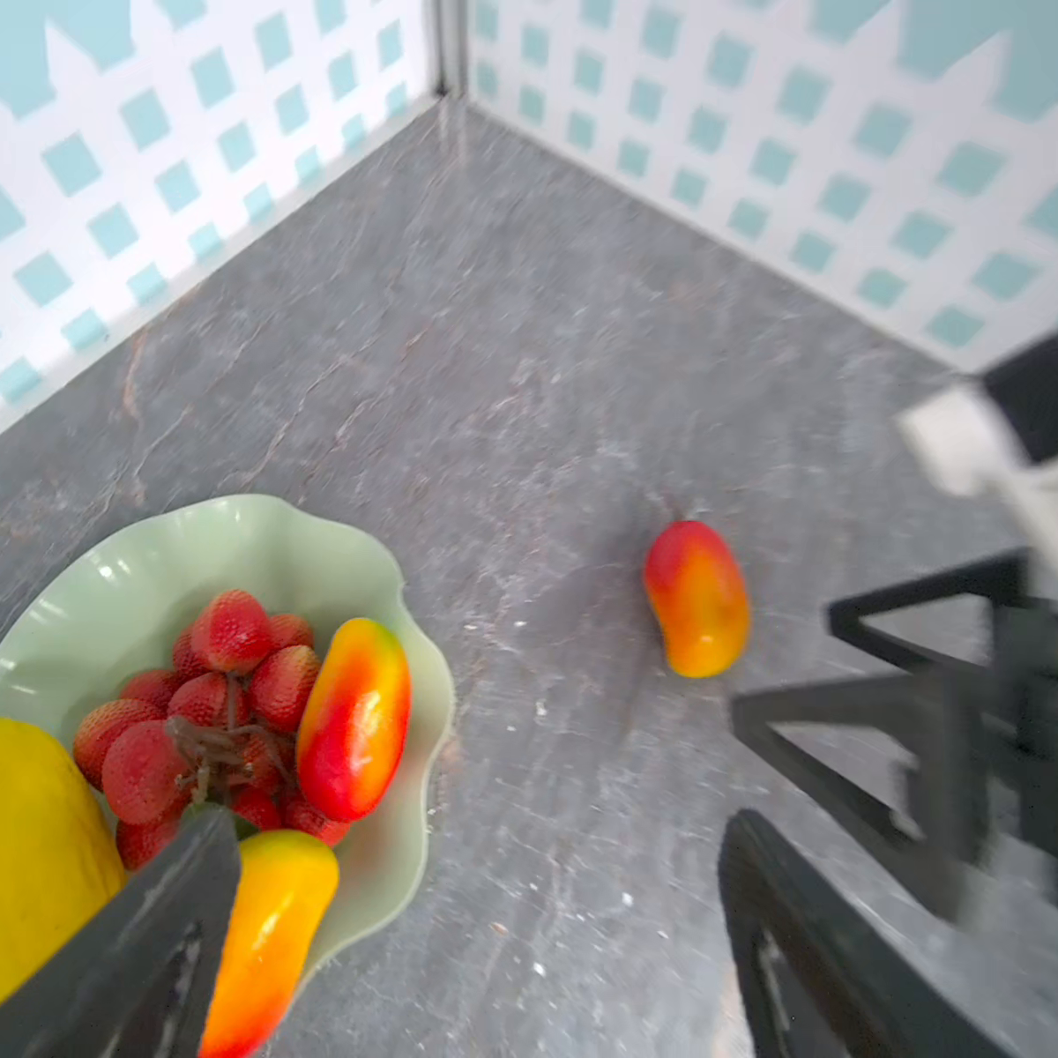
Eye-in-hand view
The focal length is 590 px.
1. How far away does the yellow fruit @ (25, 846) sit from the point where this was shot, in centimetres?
22.1 centimetres.
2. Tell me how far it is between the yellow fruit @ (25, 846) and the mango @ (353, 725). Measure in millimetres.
126 millimetres.
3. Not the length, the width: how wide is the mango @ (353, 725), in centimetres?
4.4 centimetres.
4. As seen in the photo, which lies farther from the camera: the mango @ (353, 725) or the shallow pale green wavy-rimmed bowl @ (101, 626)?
The shallow pale green wavy-rimmed bowl.
